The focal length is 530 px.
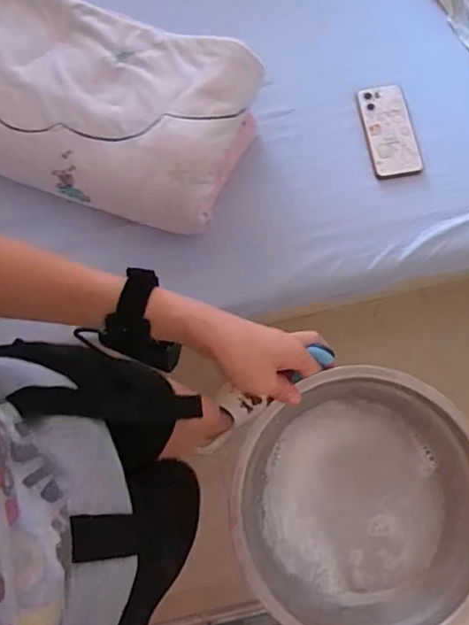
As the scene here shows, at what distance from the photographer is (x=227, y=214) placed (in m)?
0.833

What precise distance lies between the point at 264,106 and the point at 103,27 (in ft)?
0.931

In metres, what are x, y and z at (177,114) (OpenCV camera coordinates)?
(-0.077, -0.269, 0.702)

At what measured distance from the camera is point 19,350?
522 millimetres

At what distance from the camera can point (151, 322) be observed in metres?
0.423

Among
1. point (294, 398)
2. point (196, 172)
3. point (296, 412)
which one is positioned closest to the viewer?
point (294, 398)

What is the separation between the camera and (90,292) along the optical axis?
0.411 m

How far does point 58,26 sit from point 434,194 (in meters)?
0.627

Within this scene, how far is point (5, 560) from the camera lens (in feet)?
0.935

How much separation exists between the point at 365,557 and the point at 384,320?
3.942 feet

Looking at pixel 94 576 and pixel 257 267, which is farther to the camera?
pixel 257 267

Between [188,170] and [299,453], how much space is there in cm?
38.3

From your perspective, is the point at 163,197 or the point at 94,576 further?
the point at 163,197

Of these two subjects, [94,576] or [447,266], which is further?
[447,266]

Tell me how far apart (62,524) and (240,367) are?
0.169 m

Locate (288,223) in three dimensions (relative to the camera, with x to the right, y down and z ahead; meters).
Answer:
(0.087, -0.145, 0.843)

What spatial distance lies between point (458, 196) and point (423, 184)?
6.0 centimetres

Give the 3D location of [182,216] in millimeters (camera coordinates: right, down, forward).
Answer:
(-74, -139, 755)

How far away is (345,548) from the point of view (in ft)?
1.657

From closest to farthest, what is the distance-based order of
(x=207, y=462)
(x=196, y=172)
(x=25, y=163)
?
1. (x=196, y=172)
2. (x=25, y=163)
3. (x=207, y=462)

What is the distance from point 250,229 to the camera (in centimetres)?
83.3

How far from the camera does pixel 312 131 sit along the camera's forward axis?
0.875 m

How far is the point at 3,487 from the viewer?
30.8 centimetres
